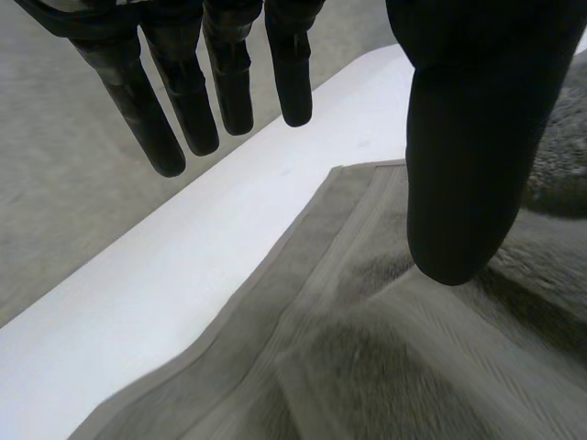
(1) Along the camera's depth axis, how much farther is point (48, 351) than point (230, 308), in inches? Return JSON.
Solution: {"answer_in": 3.9}
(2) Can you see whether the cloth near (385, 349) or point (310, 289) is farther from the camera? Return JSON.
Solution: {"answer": "point (310, 289)"}
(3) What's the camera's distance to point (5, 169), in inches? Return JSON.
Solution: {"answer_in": 20.5}
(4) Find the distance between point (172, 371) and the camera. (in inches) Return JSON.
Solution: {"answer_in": 11.5}
